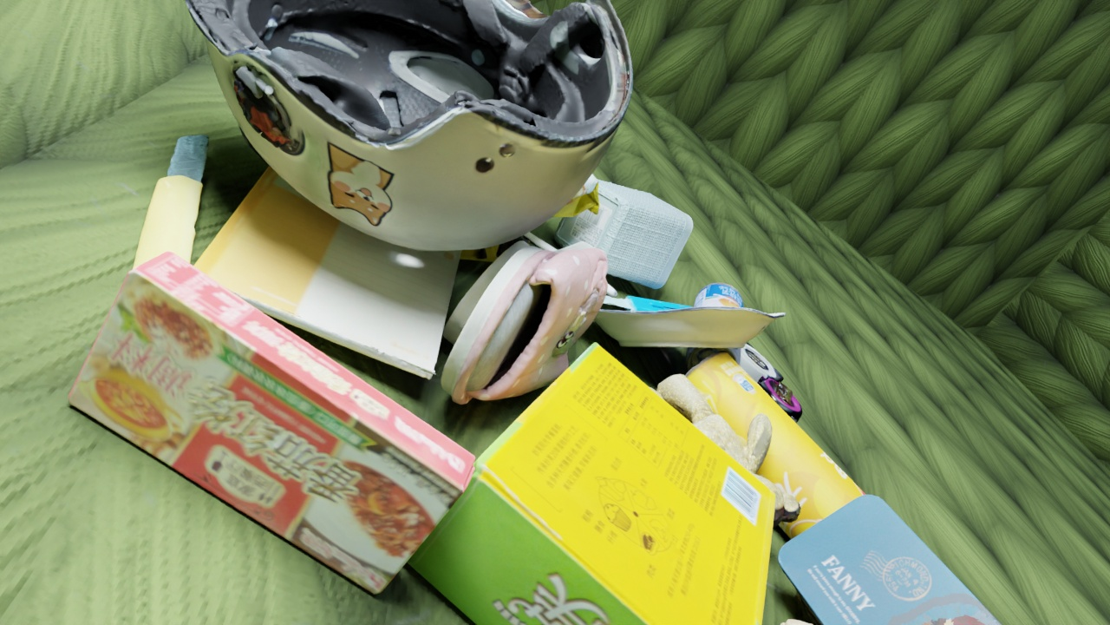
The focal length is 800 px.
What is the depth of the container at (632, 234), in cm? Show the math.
Edges: (560, 219), (670, 275)
Physical size across the view ~ 13.2 cm
Size in pixels = sqrt((670 - 560)**2 + (275 - 219)**2) = 123 px
Depth = focal length * physical size / size in pixels = 800 * 13.2 / 123 = 85.9 cm
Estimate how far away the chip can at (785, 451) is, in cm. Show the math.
Edges: (719, 352), (824, 518)
Physical size across the view ~ 16.0 cm
Size in pixels = sqrt((824 - 719)**2 + (518 - 352)**2) = 196 px
Depth = focal length * physical size / size in pixels = 800 * 16.0 / 196 = 65.3 cm
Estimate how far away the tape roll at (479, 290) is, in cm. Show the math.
Edges: (520, 240), (445, 338)
Physical size across the view ~ 8.5 cm
Size in pixels = sqrt((520 - 445)**2 + (338 - 240)**2) = 123 px
Depth = focal length * physical size / size in pixels = 800 * 8.5 / 123 = 55.3 cm
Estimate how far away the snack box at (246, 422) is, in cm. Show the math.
Edges: (105, 317), (431, 532)
Physical size across the view ~ 16.1 cm
Size in pixels = sqrt((431 - 105)**2 + (532 - 317)**2) = 391 px
Depth = focal length * physical size / size in pixels = 800 * 16.1 / 391 = 32.9 cm
